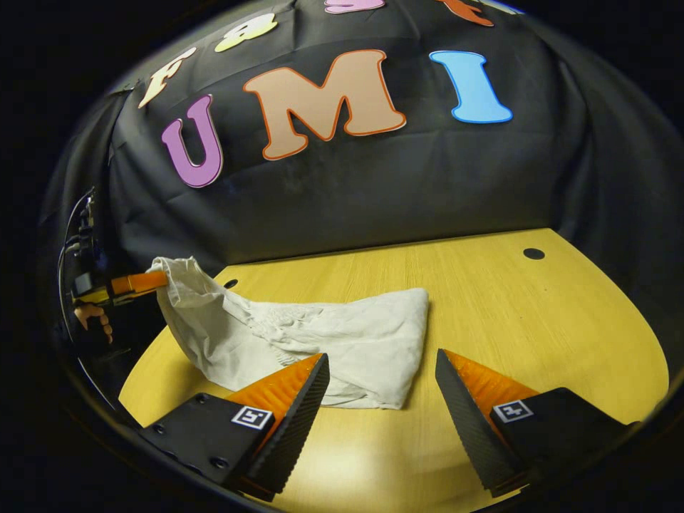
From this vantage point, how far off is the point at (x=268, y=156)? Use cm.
53.6 cm
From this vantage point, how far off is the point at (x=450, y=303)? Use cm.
37.4 cm
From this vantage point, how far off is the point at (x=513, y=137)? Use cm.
37.2 cm
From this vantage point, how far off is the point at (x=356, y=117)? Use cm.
46.3 cm
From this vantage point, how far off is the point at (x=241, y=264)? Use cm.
85.3 cm
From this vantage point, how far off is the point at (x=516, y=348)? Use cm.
23.4 cm
